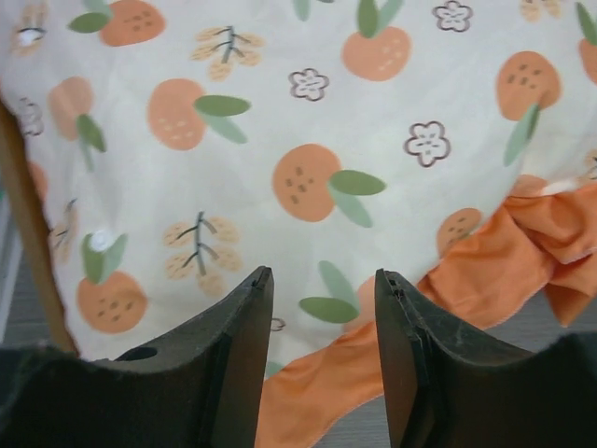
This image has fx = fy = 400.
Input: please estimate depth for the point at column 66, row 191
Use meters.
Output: 0.230 meters
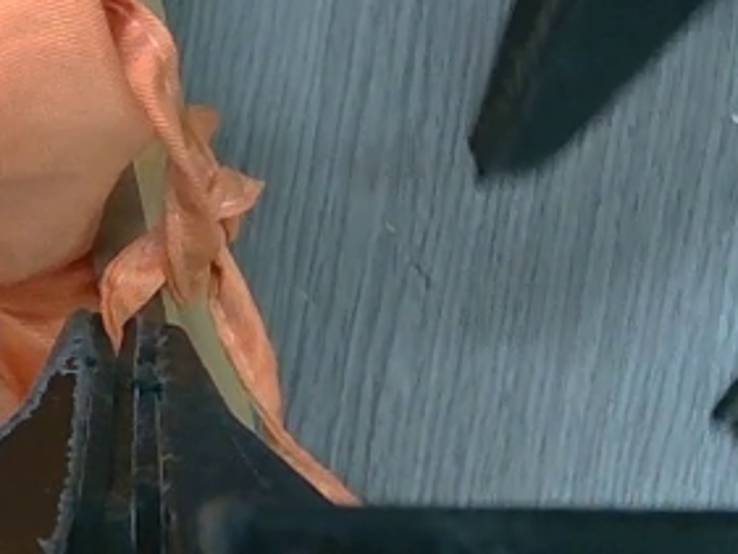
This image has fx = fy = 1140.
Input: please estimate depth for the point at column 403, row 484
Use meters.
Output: 0.262 meters
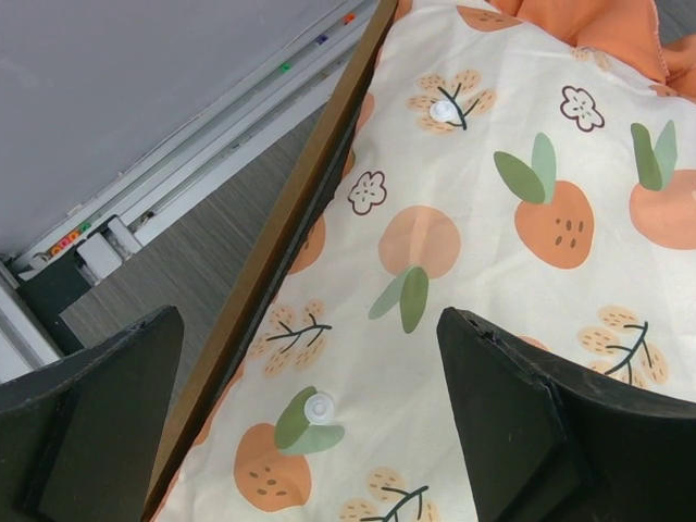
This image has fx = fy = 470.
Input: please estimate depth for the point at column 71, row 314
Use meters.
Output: 0.326 meters
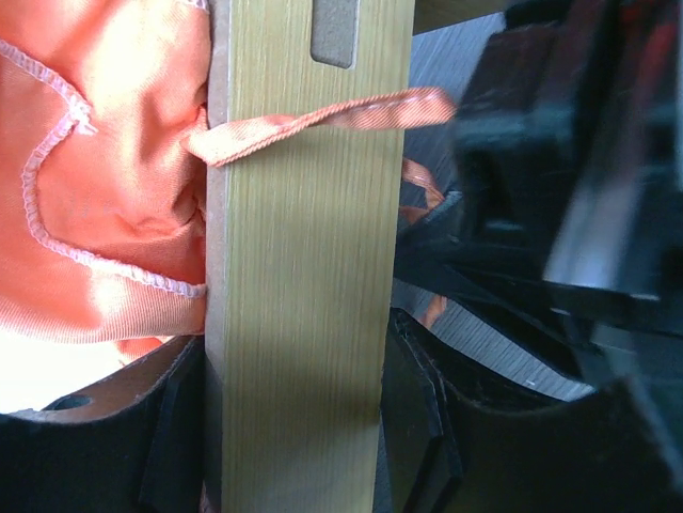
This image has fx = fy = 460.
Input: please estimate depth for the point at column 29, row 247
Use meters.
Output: 0.096 meters
